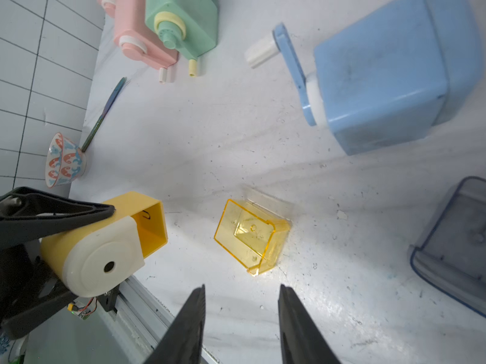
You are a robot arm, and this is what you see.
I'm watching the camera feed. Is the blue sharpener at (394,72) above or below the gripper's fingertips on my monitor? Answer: Above
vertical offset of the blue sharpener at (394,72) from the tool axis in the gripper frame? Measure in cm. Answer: Up: 8.8 centimeters
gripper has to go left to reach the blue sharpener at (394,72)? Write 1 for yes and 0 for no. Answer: 0
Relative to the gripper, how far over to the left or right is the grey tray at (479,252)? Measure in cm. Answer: Right: 14.6 centimeters
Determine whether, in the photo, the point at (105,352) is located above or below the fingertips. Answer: Below
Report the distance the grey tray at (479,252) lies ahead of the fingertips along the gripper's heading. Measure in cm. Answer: 3.3 centimeters
